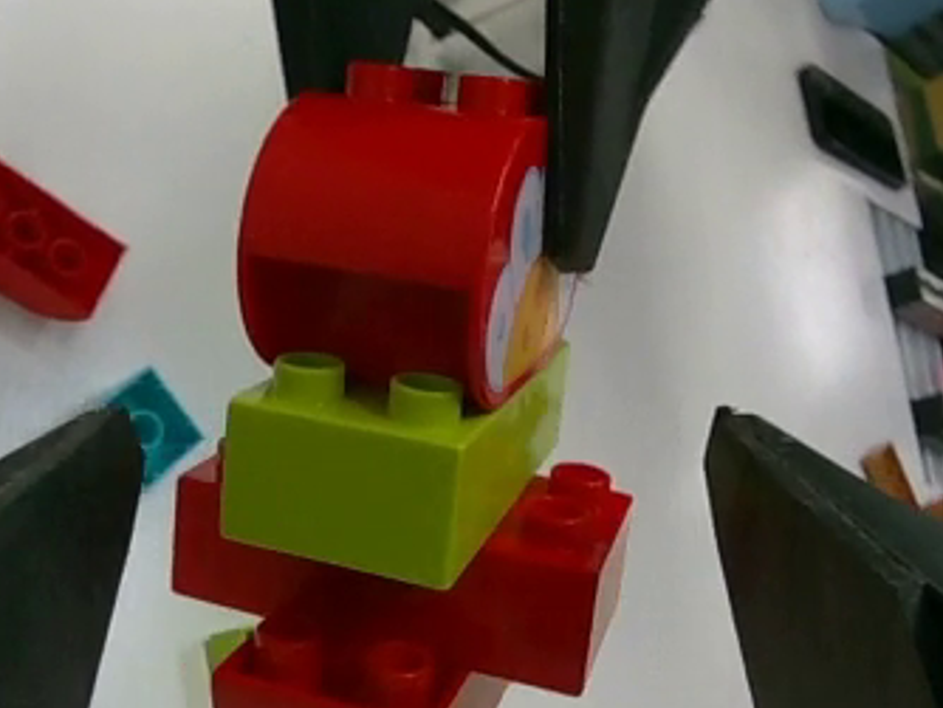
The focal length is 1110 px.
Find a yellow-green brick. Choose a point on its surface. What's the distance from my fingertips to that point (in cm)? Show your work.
Where the fingertips would meet: at (417, 441), depth: about 14.9 cm
Yellow-green brick: at (391, 483), depth: about 13.3 cm
Forward = object depth - fingertip depth = 13.3 - 14.9 = -1.6 cm
Right of the fingertips: about -0.3 cm
Down from the fingertips: about 0.3 cm
Total distance = sqrt(forward^2 + right^2 + down^2) = sqrt((-1.6)^2 + (-0.3)^2 + 0.3^2) = 1.7 cm
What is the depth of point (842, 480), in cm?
11.7
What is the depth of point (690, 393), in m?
0.627
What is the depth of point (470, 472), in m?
0.136
